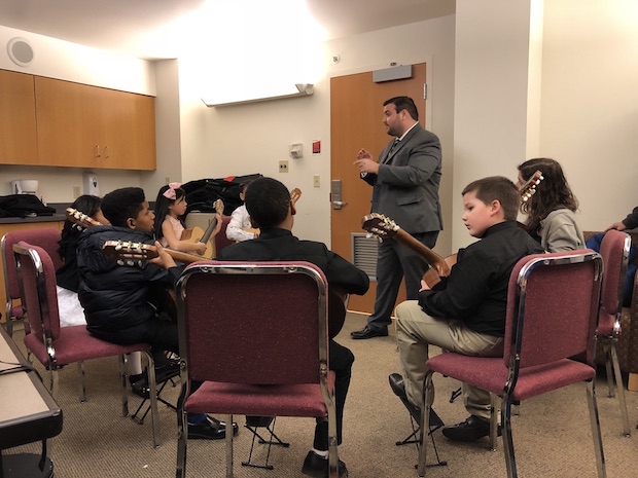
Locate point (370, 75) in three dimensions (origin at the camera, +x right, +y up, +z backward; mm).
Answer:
(443, 1393, -4129)

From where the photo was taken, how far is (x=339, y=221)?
173 inches

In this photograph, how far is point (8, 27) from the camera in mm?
4074

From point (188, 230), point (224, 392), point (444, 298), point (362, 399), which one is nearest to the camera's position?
point (224, 392)

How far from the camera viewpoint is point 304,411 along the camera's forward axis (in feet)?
4.16

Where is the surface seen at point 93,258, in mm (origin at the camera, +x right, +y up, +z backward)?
(-894, -77, -1920)

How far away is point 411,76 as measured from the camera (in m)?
3.91

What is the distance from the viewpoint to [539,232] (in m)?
2.36

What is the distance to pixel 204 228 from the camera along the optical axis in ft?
14.4

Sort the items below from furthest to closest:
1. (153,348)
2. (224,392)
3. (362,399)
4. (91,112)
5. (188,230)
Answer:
(91,112) > (188,230) > (362,399) > (153,348) > (224,392)

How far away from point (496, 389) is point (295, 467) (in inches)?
34.6

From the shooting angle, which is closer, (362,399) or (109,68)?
(362,399)

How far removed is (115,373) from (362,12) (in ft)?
10.1

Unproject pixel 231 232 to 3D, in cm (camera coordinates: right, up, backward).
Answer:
(-68, 5, -372)

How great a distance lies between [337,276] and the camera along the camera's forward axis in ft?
4.91

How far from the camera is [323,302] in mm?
1205

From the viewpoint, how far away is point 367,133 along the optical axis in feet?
13.7

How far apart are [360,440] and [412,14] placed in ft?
10.3

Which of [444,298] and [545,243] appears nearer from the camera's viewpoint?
[444,298]

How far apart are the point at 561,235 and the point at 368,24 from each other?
2563mm

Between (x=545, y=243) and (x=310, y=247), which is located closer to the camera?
(x=310, y=247)

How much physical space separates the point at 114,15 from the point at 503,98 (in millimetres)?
2968

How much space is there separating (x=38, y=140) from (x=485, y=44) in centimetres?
377
